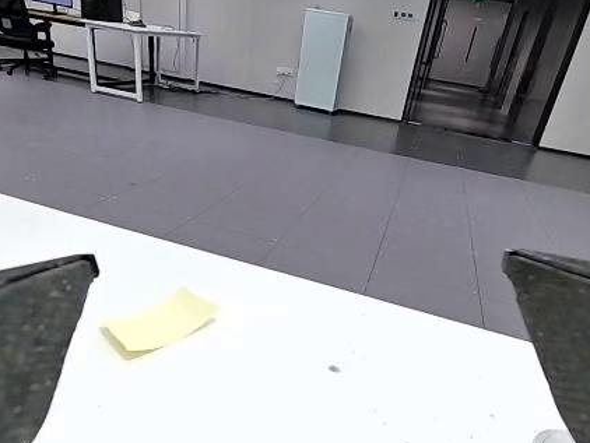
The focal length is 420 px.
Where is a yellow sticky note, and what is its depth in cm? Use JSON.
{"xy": [144, 331], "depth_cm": 38.1}
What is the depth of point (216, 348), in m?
0.38
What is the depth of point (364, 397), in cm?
35.0
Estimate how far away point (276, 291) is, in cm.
47.5
